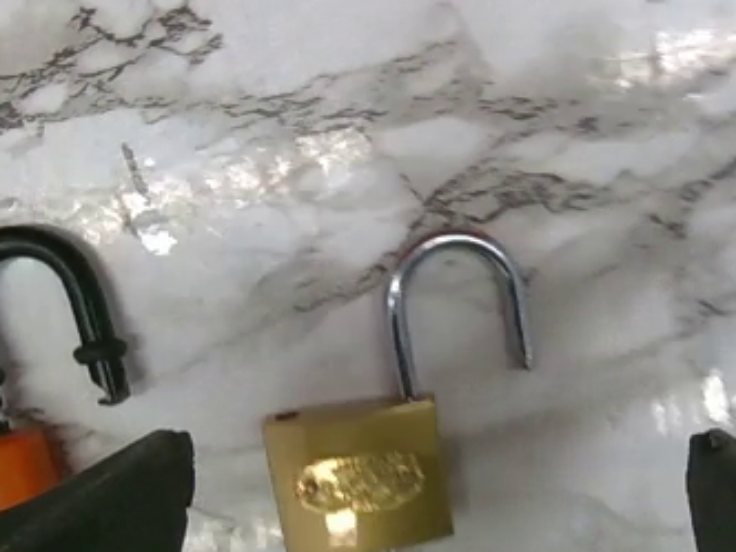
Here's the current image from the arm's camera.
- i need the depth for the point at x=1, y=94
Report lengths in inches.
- 7.5 inches
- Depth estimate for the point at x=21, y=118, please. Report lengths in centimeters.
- 19.0 centimeters
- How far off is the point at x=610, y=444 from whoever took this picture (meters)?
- 0.187 meters
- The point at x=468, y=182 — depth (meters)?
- 0.183 meters
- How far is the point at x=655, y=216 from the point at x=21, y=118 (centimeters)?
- 13.3 centimeters
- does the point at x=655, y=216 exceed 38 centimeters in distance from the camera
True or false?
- false
